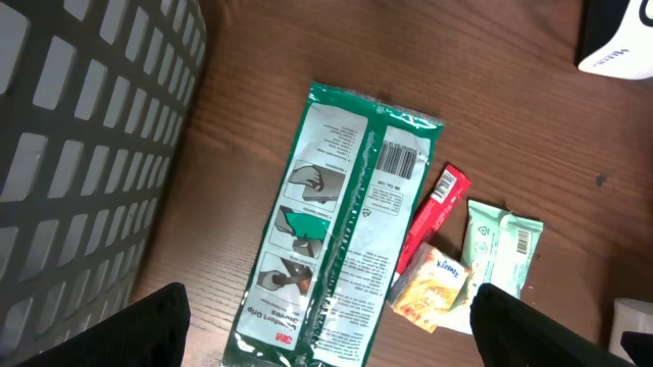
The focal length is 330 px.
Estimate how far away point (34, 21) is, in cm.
10.4
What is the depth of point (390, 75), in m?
0.348
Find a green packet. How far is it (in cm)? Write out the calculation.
Pixel: (307, 319)
Edge pixels: (268, 222), (395, 263)
Size in pixels = √((395 - 268)² + (263 - 222)²) = 133 px
Real size ≈ 13.0 cm
Distance from the camera = focal length × real size / size in pixels = 330 × 13.0 / 133 = 32.3 cm
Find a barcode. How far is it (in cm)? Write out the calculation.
Pixel: (398, 157)
Edge pixels: (380, 154), (413, 165)
Size in pixels = √((413 - 380)² + (165 - 154)²) = 35 px
Real size ≈ 3.4 cm
Distance from the camera = focal length × real size / size in pixels = 330 × 3.4 / 35 = 32.1 cm
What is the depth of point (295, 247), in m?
0.320
